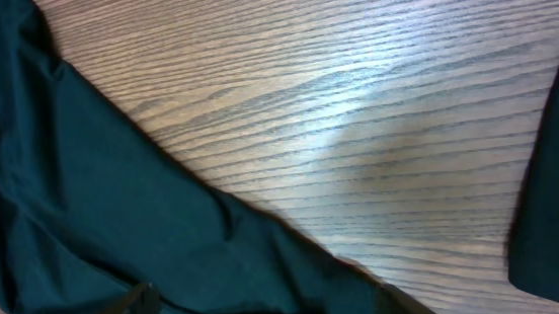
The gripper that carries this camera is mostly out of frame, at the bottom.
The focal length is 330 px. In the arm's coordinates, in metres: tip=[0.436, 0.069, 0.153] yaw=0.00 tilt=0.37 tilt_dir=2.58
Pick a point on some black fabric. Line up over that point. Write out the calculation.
Black fabric: at (549, 252)
Where the gripper would land: (333, 180)
Error right in the picture ≈ 0.132 m
Error up in the picture ≈ -0.032 m
Picture right, in the arm's axes = (cos(yaw), sin(yaw)) = (cos(0.00), sin(0.00)) = (1.000, 0.000)
Picture up, in the arm's axes = (-sin(yaw), cos(yaw)) = (0.000, 1.000)
Move = error right × picture right + error up × picture up = 0.132 × (1.000, 0.000) + (-0.032) × (0.000, 1.000) = (0.132, -0.032) m
New position = tip + move = (0.436, 0.069) + (0.132, -0.032) = (0.568, 0.037) m
Length of the move = √(0.132² + (-0.032)²) = 0.136 m
Lined up before the move (within 0.02 m)? 0.136 ≥ 0.02, so no
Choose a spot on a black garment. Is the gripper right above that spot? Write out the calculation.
Black garment: at (86, 219)
Where the gripper would land: (333, 180)
Error right in the picture ≈ -0.241 m
Error up in the picture ≈ -0.058 m
Picture right, in the arm's axes = (cos(yaw), sin(yaw)) = (cos(0.00), sin(0.00)) = (1.000, 0.000)
Picture up, in the arm's axes = (-sin(yaw), cos(yaw)) = (0.000, 1.000)
Move = error right × picture right + error up × picture up = -0.241 × (1.000, 0.000) + (-0.058) × (0.000, 1.000) = (-0.241, -0.058) m
New position = tip + move = (0.436, 0.069) + (-0.241, -0.058) = (0.195, 0.011) m
Length of the move = √((-0.241)² + (-0.058)²) = 0.248 m
Lined up (within 0.02 m)? 0.248 ≥ 0.02, so no
